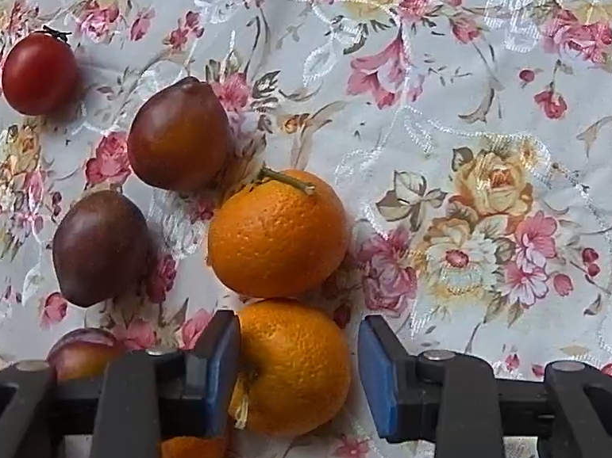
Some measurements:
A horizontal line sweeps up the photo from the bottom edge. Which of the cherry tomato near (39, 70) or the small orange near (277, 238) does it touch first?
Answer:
the small orange
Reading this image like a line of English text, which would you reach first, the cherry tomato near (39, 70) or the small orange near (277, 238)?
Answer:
the cherry tomato
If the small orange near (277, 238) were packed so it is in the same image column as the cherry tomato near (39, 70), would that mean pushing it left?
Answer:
yes
